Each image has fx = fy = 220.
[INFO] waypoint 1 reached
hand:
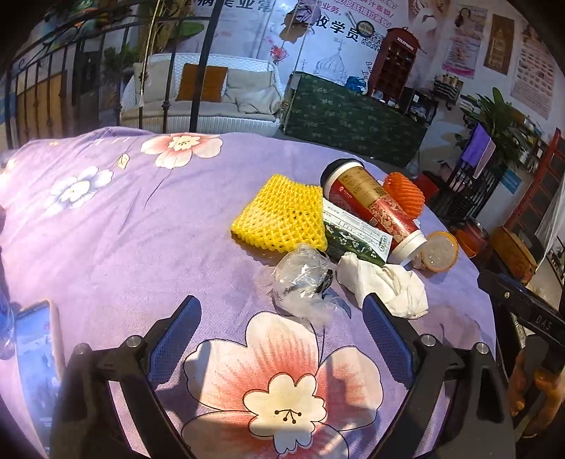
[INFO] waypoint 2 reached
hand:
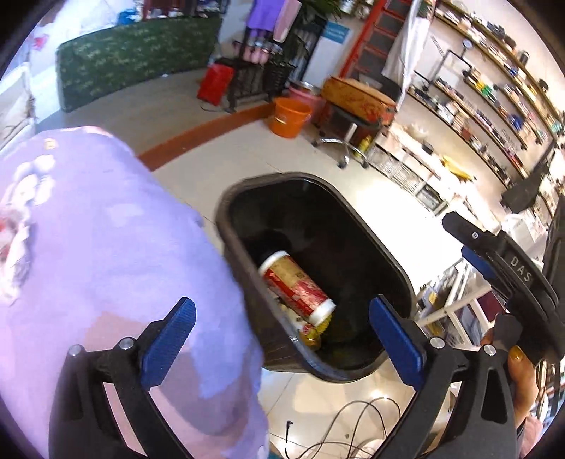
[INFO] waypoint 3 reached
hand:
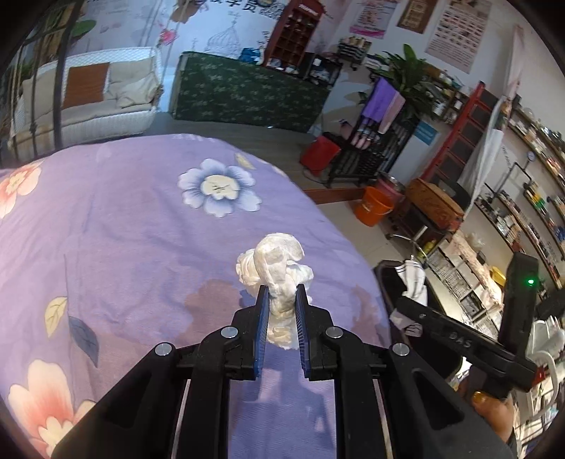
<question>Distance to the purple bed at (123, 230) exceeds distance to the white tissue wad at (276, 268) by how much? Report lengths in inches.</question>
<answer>3.9 inches</answer>
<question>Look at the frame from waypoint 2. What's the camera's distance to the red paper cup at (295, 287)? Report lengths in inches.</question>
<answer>16.7 inches</answer>
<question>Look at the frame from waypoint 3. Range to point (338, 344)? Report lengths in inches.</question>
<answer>2.7 inches</answer>
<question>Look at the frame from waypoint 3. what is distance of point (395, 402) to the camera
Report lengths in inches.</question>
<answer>1.8 inches</answer>
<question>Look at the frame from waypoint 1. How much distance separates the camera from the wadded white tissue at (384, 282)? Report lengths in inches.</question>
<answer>8.1 inches</answer>
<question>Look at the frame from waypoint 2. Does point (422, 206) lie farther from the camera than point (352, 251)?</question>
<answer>yep</answer>
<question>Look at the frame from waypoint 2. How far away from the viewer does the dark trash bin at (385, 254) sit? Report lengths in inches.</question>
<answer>12.5 inches</answer>
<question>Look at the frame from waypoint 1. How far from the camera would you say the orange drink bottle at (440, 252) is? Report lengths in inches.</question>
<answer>9.6 inches</answer>
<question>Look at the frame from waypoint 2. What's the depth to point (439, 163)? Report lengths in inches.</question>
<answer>56.7 inches</answer>
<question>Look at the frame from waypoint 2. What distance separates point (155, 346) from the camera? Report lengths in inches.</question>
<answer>2.5 inches</answer>
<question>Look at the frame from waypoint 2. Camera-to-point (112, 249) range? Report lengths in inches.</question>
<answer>5.6 inches</answer>
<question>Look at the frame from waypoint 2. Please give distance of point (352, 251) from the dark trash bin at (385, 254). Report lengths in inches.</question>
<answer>2.5 inches</answer>
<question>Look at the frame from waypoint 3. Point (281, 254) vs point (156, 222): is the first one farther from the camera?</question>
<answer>nope</answer>
